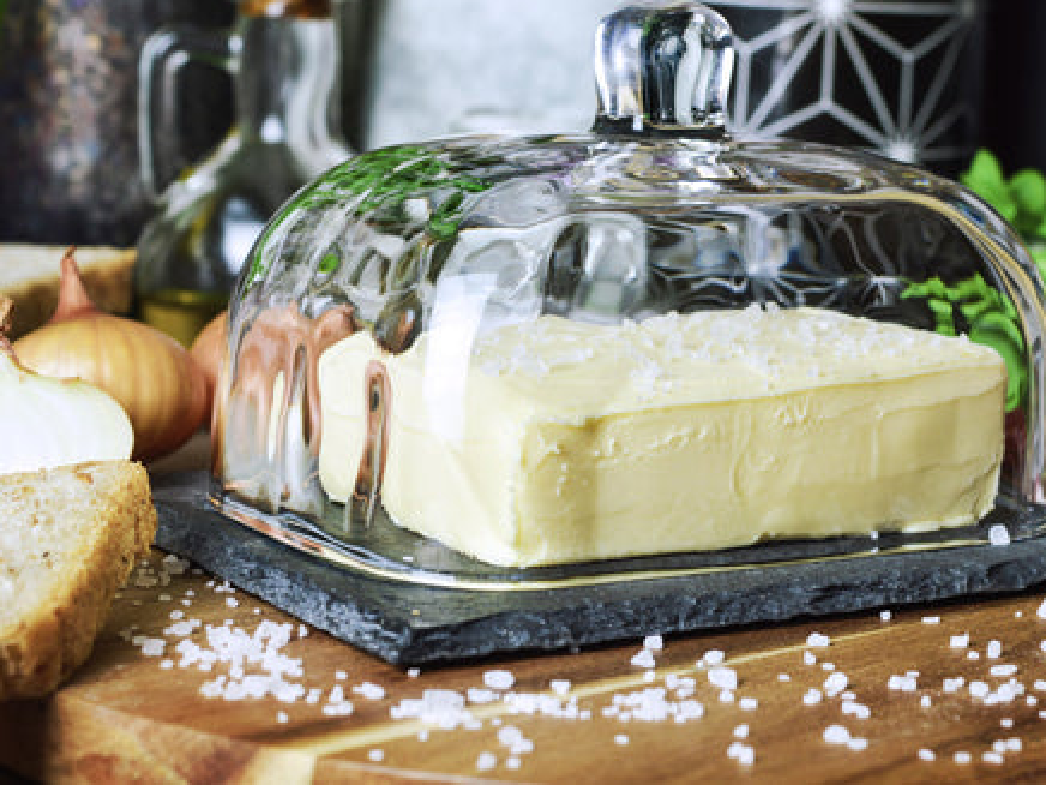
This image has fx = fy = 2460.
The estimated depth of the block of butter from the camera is 44.4cm.
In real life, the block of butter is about 12.4cm long.
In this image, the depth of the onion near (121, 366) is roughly 52.0cm.
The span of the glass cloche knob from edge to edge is 3.0cm.
